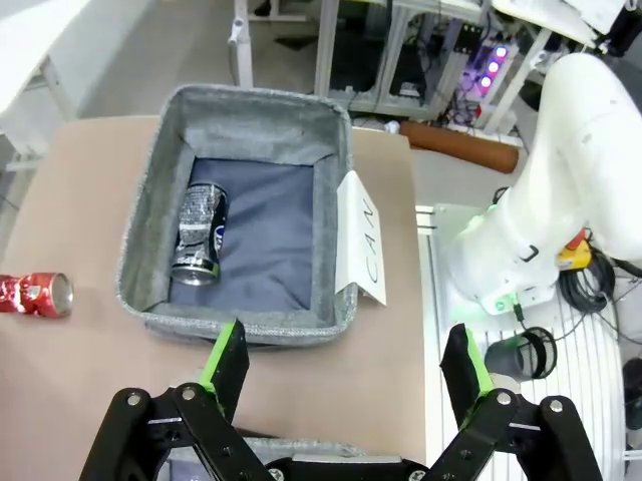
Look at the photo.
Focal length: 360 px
What is the real-world size of the black-and-grey can at (204, 210) at its longest? In millimeters, please. Format: JSON
Answer:
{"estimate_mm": 118}
Quick one: is the black-and-grey can at (204, 210) under 30 millimetres wide? Format: JSON
Answer:
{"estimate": false}
Compute the depth of the red can at (43, 295) in camera coordinates. In millimeters, please. Format: JSON
Answer:
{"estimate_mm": 344}
Could you tell me how far apart the black-and-grey can at (204, 210) and the red can at (43, 295) really are? In millimeters, please. Format: JSON
Answer:
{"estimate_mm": 230}
